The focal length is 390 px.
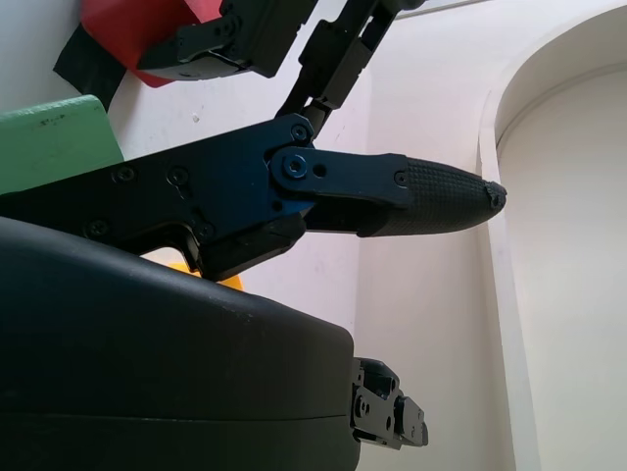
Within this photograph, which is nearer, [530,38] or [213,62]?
[213,62]

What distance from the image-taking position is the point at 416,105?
110.0 centimetres

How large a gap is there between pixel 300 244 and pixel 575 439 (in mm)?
594

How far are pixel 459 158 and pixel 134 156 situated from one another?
91.6 centimetres

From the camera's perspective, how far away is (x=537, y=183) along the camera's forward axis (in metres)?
0.919

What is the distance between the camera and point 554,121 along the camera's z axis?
3.261 ft

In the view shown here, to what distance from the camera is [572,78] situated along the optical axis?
1024mm

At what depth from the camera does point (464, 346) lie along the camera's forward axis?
0.762 metres

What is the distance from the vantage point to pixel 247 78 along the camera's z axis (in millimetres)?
339

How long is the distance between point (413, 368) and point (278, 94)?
591mm

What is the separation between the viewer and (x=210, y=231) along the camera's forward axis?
8.1cm

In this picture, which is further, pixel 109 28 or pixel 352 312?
pixel 352 312

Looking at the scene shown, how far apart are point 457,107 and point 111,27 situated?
1.049m

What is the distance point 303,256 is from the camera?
18.11 inches

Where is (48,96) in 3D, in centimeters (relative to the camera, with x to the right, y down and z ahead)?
(-11.6, -5.9, 16.1)

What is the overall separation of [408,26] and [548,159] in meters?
0.683

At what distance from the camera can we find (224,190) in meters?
0.083

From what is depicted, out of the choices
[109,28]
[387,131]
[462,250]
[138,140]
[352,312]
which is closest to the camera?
[109,28]

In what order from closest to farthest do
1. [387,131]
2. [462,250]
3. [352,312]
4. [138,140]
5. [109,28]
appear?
[109,28] → [138,140] → [352,312] → [462,250] → [387,131]

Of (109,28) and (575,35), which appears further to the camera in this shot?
(575,35)

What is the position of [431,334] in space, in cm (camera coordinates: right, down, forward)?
(22.5, 20.0, 78.7)

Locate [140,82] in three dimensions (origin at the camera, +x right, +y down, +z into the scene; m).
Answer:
(-0.101, -0.086, 0.214)

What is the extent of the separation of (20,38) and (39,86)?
0.058 feet
